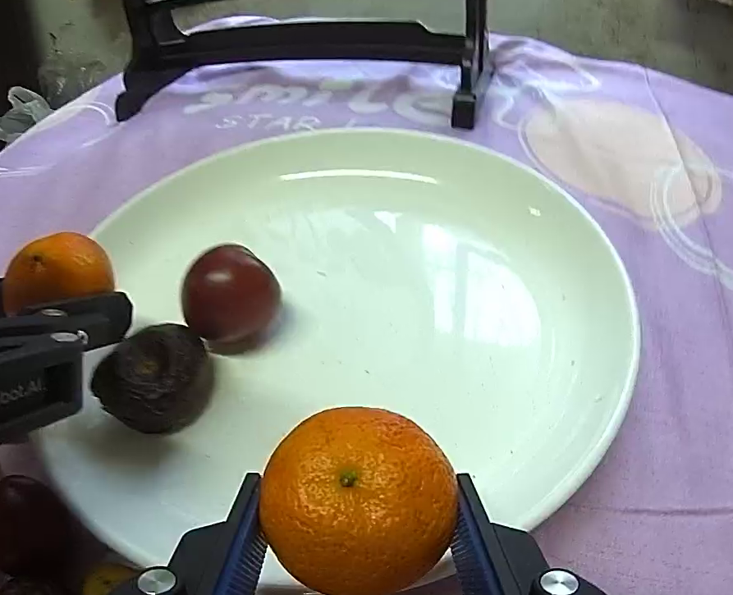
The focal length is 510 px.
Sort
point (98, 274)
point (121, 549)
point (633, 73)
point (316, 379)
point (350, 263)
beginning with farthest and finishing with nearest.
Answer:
point (633, 73)
point (350, 263)
point (316, 379)
point (98, 274)
point (121, 549)

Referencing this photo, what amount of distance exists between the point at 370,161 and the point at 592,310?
15.3cm

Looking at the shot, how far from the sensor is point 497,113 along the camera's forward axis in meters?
0.379

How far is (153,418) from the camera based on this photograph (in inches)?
6.65

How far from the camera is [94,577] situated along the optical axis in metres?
0.125

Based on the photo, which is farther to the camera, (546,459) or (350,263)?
(350,263)

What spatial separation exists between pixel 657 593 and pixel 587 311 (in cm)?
11.5

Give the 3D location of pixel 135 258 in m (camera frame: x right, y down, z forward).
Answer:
(-0.122, -0.023, 0.248)

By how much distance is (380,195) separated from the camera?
278mm

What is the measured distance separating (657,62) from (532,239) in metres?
0.906

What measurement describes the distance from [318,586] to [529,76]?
0.466 meters

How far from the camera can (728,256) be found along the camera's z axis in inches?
9.49

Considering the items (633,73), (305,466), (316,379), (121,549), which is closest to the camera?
(305,466)

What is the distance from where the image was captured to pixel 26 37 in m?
1.152

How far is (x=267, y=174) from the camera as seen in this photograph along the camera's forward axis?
287 millimetres

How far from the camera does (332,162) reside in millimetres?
289

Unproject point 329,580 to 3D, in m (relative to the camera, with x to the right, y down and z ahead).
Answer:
(-0.007, 0.054, 0.086)

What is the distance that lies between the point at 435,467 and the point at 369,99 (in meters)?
0.359

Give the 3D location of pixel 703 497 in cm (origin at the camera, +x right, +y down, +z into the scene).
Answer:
(13.0, 7.2, 15.0)

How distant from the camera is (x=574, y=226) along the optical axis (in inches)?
8.69

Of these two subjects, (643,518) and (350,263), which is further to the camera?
(350,263)

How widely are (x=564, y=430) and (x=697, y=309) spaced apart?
0.406 feet
